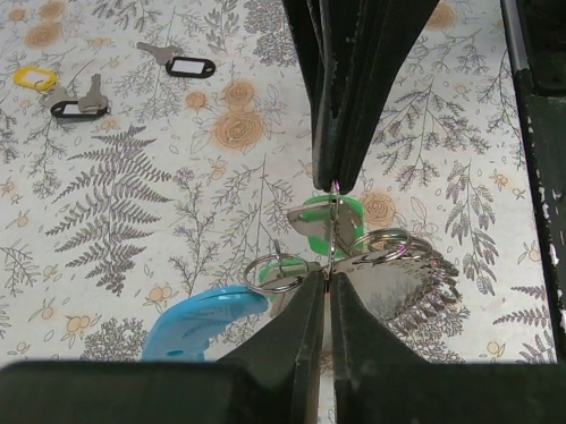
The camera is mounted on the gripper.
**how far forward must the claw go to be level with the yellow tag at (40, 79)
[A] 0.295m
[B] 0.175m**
A

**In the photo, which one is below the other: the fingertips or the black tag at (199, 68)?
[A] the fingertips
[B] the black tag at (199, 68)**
A

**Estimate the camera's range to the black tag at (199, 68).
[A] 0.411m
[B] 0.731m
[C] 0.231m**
A

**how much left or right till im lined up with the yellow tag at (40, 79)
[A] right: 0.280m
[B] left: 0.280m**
B

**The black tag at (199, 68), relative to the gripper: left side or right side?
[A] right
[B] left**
B

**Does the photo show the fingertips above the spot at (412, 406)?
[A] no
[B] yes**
B

